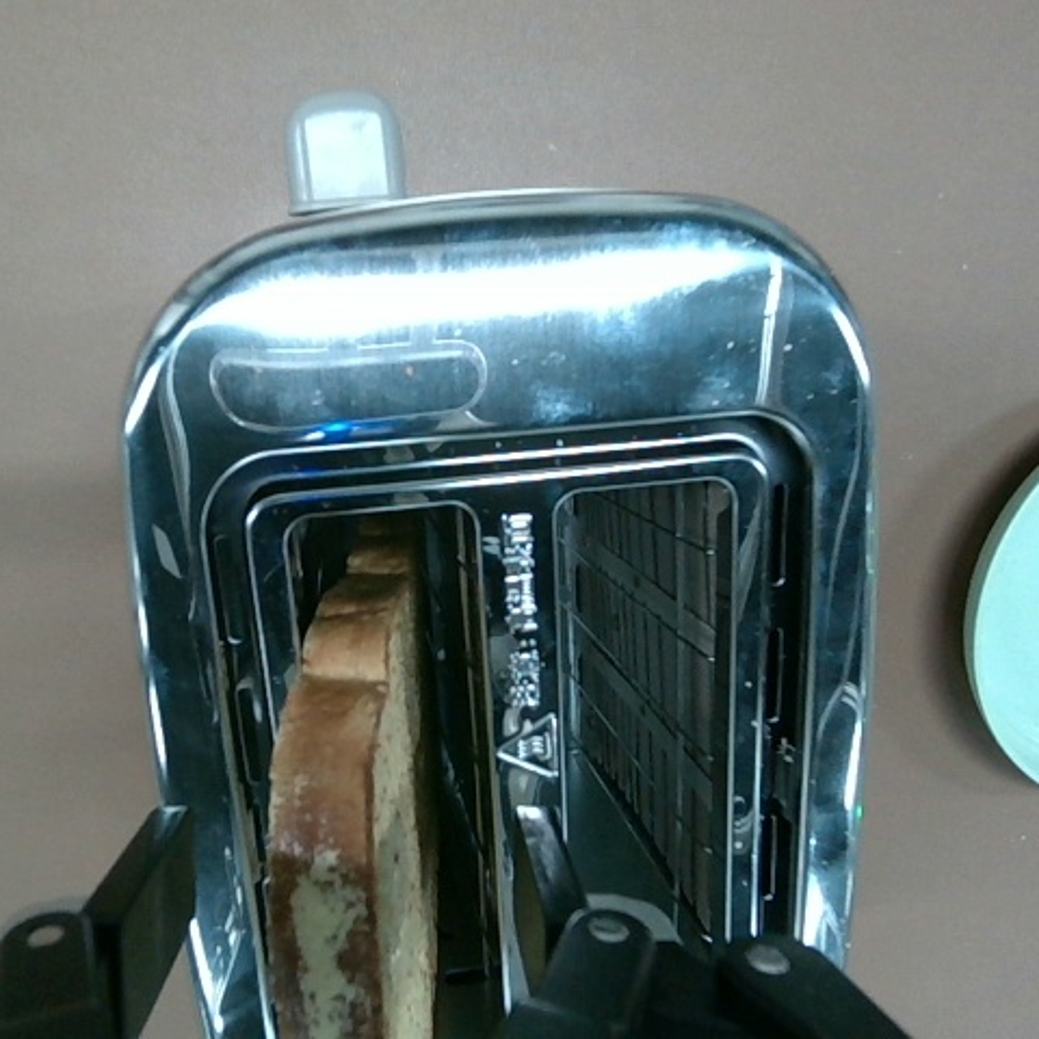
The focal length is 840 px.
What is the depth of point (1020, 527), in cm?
36.2
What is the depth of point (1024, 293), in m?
0.35
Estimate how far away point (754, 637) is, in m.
0.17
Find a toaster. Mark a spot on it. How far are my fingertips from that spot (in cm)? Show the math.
Where the fingertips would meet: pixel (352, 846), depth: about 16.4 cm
Toaster: pixel (602, 390), depth: about 15.5 cm
Ahead = object depth - fingertip depth = 15.5 - 16.4 = -0.9 cm
Right of the fingertips: about 4.7 cm
Down from the fingertips: about -8.8 cm
Total distance = sqrt(ahead^2 + right^2 + down^2) = sqrt((-0.9)^2 + 4.7^2 + (-8.8)^2) = 10.0 cm
